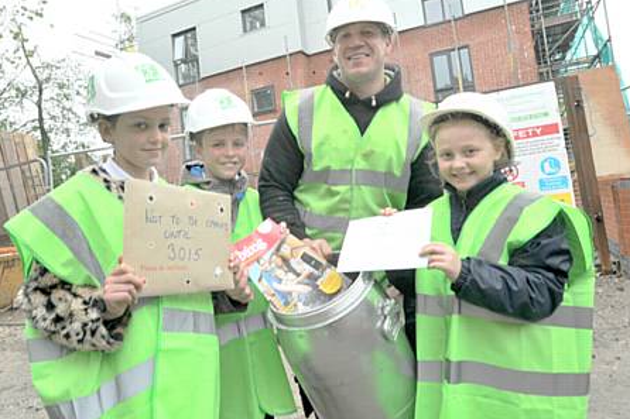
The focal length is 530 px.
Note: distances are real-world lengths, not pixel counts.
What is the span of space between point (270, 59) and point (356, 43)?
17.9 meters

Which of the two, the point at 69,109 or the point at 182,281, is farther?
the point at 69,109

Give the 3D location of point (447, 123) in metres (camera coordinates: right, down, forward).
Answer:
(0.45, -0.30, 1.83)

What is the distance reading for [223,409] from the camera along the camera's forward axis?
1.98 metres

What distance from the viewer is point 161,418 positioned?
151cm

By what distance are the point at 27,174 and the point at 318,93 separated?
11319mm

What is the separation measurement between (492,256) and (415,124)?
69 cm

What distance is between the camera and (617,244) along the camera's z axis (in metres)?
6.90

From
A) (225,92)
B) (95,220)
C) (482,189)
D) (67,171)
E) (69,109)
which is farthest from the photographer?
(69,109)

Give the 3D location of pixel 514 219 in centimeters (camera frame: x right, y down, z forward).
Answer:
(61, 3, 166)

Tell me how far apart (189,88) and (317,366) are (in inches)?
823

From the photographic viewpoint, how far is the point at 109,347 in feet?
4.75

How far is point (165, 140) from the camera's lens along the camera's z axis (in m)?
1.71

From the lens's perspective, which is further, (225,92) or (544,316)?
(225,92)

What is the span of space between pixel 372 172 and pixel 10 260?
8.18 metres

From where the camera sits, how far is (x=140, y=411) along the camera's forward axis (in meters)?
1.50

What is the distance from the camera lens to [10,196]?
11597 millimetres

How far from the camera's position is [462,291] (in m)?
1.57

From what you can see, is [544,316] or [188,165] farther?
[188,165]

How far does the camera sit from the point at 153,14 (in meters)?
21.5

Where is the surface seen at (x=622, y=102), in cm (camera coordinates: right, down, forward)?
(387, -137, 683)

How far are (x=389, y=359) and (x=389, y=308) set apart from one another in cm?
16

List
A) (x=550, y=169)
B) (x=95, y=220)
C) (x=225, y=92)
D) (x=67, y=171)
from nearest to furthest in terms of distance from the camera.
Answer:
(x=95, y=220)
(x=225, y=92)
(x=550, y=169)
(x=67, y=171)
